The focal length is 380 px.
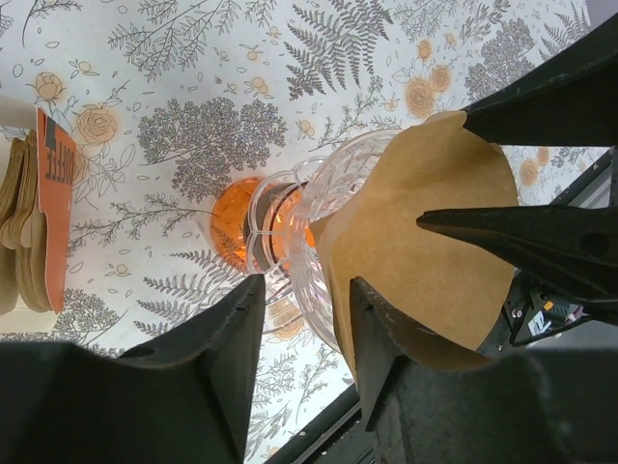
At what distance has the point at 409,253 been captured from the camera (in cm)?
16.8

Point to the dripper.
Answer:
[262,227]

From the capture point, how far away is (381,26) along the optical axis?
1.324 ft

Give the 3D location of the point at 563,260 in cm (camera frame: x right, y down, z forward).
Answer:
(9.5, 0.9, 14.1)

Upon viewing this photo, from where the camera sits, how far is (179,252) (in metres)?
0.327

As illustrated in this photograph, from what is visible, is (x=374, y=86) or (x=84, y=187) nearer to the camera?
(x=84, y=187)

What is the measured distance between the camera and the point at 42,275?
20.8 cm

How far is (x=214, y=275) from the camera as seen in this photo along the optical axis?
34.3 cm

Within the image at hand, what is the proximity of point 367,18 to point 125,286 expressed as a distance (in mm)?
356

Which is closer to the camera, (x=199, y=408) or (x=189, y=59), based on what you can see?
(x=199, y=408)

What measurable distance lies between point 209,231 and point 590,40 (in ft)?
0.946

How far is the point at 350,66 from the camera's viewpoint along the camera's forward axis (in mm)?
390

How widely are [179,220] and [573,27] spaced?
62.7 centimetres

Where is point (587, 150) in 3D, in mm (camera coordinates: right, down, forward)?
(445, -137, 597)

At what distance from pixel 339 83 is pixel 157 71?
175 millimetres

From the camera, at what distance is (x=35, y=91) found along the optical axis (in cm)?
27.3

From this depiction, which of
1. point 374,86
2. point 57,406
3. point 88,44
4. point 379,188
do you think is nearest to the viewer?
point 57,406

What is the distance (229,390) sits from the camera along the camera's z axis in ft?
0.278
